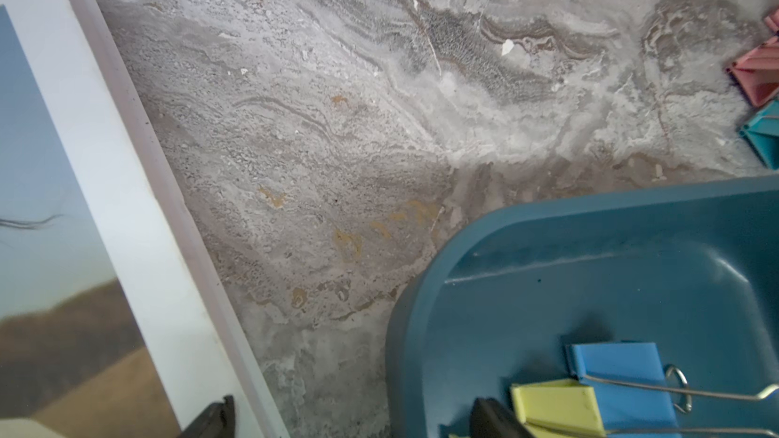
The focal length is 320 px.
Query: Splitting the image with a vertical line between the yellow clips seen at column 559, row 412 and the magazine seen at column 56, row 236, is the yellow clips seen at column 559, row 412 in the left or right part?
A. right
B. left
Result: A
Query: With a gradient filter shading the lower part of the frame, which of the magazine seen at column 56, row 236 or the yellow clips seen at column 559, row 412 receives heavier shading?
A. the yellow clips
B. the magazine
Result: A
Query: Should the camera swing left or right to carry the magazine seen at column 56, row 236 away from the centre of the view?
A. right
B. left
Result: A
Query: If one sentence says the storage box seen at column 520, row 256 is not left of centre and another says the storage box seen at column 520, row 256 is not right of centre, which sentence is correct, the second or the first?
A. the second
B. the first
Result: B
